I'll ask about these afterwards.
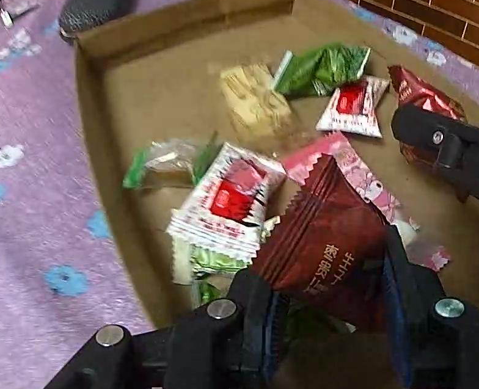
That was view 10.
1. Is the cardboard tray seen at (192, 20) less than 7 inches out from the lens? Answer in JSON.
{"answer": false}
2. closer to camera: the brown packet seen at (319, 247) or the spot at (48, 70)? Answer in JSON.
{"answer": "brown packet seen at (319, 247)"}
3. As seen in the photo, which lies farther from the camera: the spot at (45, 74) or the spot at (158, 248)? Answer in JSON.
{"answer": "spot at (45, 74)"}
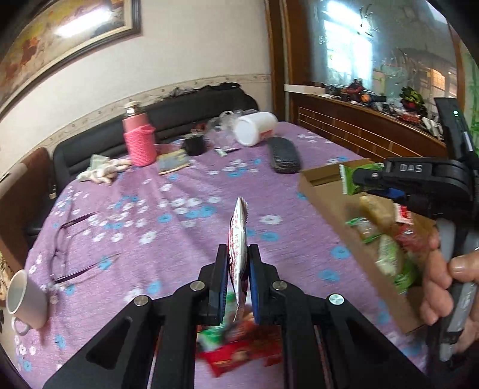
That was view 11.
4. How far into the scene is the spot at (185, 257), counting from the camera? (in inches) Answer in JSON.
{"answer_in": 8.9}
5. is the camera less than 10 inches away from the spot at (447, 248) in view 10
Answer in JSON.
{"answer": true}
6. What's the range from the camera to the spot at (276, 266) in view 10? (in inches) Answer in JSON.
{"answer_in": 3.7}
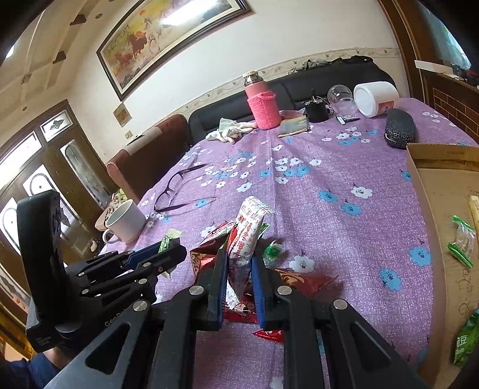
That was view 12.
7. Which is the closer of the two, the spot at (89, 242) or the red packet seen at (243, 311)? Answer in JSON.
{"answer": "red packet seen at (243, 311)"}
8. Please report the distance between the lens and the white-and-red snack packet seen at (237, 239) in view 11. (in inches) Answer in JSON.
{"answer_in": 4.0}
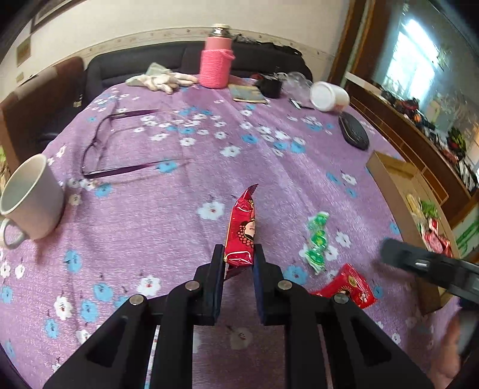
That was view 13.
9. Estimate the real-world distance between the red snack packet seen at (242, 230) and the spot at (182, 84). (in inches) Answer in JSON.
{"answer_in": 18.1}
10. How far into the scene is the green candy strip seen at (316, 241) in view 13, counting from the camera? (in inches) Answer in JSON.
{"answer_in": 6.3}
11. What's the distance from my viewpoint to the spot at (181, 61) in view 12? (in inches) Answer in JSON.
{"answer_in": 53.8}
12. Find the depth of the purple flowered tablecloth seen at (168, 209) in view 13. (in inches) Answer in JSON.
{"answer_in": 6.9}
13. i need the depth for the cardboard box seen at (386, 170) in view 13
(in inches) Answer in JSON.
{"answer_in": 9.4}
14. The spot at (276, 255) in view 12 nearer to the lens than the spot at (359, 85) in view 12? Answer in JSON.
{"answer": true}
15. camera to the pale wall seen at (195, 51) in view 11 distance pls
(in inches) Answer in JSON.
{"answer_in": 46.8}
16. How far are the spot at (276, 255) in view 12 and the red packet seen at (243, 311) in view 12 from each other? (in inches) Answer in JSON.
{"answer_in": 2.6}
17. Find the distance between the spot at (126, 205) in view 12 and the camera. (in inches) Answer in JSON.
{"answer_in": 14.4}
